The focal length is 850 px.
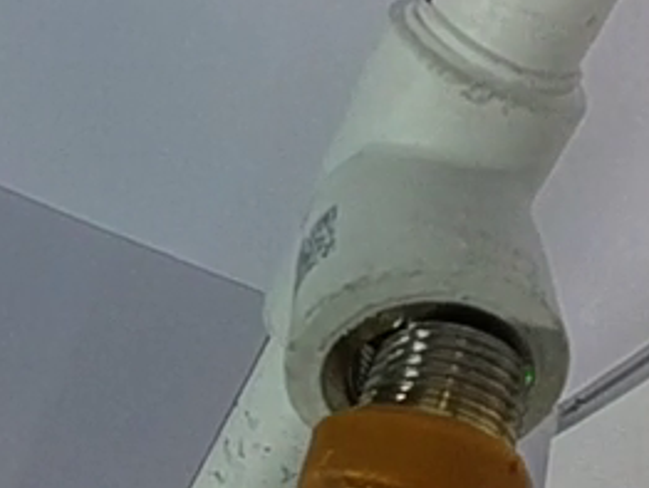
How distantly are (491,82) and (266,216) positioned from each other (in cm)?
64.5

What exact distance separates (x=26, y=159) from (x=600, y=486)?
24.35 inches

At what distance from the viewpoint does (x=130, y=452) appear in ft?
2.430

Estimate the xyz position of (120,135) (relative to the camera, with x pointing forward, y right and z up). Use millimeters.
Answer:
(714, -175, 93)

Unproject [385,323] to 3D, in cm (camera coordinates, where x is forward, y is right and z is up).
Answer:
(10.9, 0.8, -1.0)

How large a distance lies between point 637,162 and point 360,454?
561mm

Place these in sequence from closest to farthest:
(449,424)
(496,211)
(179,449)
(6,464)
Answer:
(449,424)
(496,211)
(6,464)
(179,449)

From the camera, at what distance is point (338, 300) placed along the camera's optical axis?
0.109m

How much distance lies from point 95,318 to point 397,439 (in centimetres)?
73.8

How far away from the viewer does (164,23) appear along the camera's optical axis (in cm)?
59.7

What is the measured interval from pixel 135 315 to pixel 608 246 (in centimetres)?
44.1

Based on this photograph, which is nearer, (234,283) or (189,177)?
(189,177)

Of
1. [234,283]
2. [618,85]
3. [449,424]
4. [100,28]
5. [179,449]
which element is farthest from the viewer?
[234,283]

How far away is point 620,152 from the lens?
0.596 m

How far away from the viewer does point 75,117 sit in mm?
707

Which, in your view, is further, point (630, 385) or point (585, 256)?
point (630, 385)

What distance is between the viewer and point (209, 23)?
1.927 ft

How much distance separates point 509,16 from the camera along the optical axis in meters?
0.117

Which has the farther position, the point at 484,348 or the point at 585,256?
the point at 585,256

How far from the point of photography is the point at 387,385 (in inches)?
3.96

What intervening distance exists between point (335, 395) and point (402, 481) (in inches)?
1.06

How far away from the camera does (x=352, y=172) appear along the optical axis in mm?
125

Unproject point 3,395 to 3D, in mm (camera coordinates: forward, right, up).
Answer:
(723, -285, -140)
